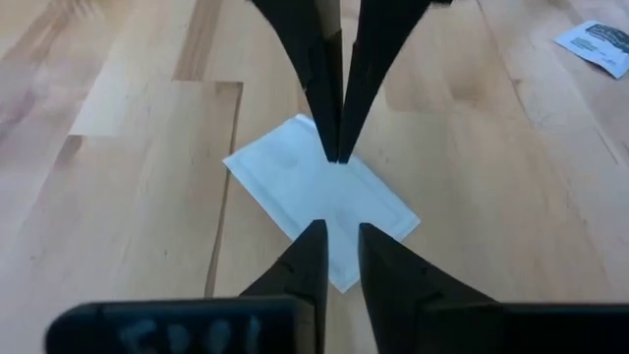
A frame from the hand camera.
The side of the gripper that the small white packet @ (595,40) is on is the right.
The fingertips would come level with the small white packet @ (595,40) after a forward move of 16.4cm.
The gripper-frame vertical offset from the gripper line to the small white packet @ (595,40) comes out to 7.3cm up.
